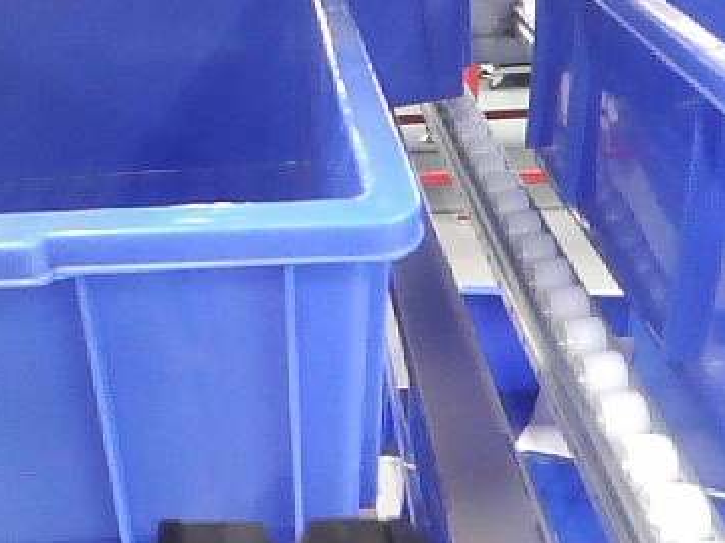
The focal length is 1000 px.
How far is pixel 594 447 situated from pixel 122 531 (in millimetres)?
248

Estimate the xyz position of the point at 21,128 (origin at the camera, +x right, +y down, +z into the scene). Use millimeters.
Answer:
(-263, -111, 759)

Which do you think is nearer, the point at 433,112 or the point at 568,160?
the point at 568,160

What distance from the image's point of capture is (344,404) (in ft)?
1.19

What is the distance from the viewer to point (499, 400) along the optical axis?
1.581ft

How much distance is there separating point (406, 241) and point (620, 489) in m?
0.23

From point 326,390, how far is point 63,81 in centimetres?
48.1

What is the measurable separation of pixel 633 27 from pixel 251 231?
0.950 feet

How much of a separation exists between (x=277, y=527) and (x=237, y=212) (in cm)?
14.0

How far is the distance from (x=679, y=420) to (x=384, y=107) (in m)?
0.23

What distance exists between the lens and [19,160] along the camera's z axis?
0.77 meters

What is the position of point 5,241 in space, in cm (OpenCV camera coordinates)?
(-11.3, -1.0, 30.9)

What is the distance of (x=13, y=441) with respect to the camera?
1.174 feet

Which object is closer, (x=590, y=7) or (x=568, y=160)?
(x=590, y=7)

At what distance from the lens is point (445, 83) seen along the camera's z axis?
826 millimetres

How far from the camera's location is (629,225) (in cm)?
58.8

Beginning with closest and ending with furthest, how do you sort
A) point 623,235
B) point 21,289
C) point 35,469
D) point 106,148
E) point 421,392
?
1. point 21,289
2. point 35,469
3. point 421,392
4. point 623,235
5. point 106,148

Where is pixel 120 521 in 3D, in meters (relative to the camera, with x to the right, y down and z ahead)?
(-0.094, 0.097, 0.377)

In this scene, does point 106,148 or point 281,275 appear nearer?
point 281,275

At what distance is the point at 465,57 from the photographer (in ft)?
2.71

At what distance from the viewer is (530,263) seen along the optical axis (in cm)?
66.5

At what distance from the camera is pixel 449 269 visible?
0.60 meters

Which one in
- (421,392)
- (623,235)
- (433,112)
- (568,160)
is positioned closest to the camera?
(421,392)
